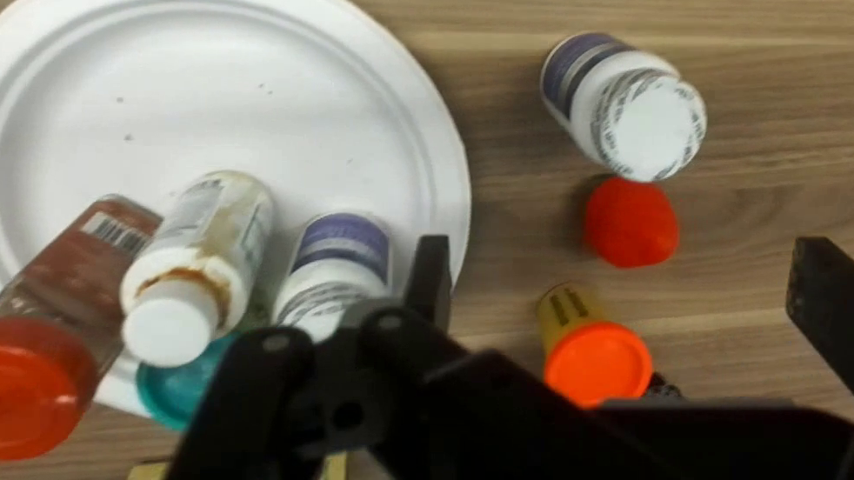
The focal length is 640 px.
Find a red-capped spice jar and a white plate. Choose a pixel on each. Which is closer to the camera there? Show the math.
Red-capped spice jar: at (25, 365), depth ≈ 19.4 cm
White plate: at (176, 65), depth ≈ 27.0 cm
Depths: 19.4 < 27.0
Closer: red-capped spice jar
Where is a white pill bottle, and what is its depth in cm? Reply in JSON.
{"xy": [624, 104], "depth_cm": 22.3}
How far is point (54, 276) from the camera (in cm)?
22.5
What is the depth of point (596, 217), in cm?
30.1
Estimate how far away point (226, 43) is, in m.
0.27
